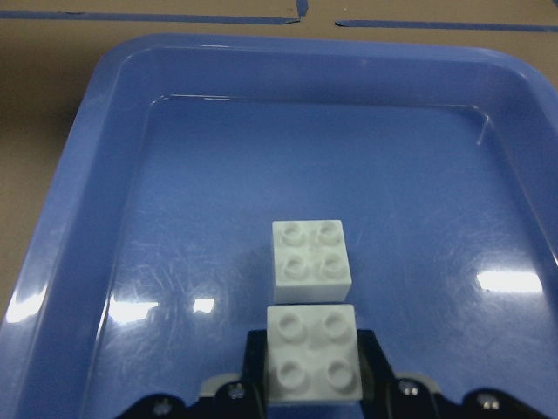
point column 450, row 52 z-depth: 0.25 metres
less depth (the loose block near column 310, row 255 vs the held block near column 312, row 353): the held block
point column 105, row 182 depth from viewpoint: 0.19 metres
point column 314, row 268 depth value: 0.17 metres
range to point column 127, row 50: 0.23 metres
